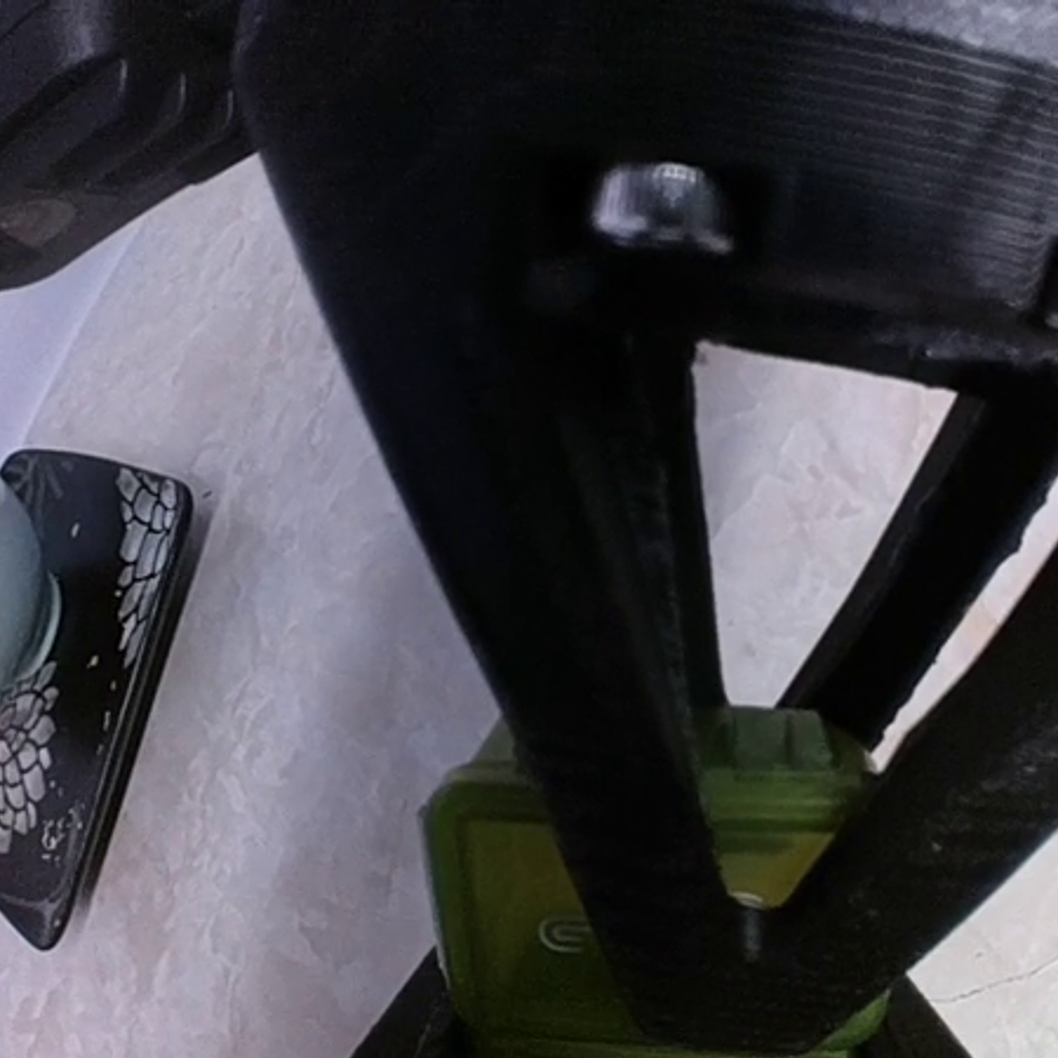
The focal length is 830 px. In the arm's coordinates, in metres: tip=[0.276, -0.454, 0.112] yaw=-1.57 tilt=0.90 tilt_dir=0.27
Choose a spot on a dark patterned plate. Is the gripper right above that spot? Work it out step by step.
Dark patterned plate: at (15, 777)
Going straight down, the gripper lands at: (652, 976)
Gap right in the picture: about -0.326 m
Gap up in the picture: about 0.042 m
Picture right, in the arm's axes = (cos(yaw), sin(yaw)) = (cos(-1.57), sin(-1.57)) = (0.001, -1.000)
Picture up, in the arm's axes = (-sin(yaw), cos(yaw)) = (1.000, 0.001)
Move = gap right * picture right + gap up * picture up = -0.326 * (0.001, -1.000) + 0.042 * (1.000, 0.001) = (0.042, 0.326) m
Goal = tip + move = (0.276, -0.454) + (0.042, 0.326) = (0.318, -0.128) m
Length of the move = sqrt(0.042^2 + 0.326^2) = 0.329 m
Lined up (within 0.02 m)? 0.329 >= 0.02, so no
